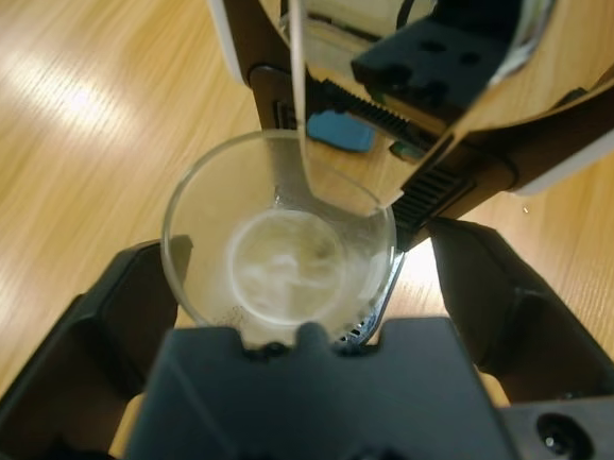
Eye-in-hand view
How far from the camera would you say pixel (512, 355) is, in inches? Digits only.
3.1
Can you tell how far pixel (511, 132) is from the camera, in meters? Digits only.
0.079
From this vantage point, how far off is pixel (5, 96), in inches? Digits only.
9.3
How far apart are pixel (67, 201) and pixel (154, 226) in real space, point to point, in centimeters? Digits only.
6.3
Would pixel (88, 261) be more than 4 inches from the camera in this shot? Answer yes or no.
Yes.
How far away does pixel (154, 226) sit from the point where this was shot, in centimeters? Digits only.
21.1
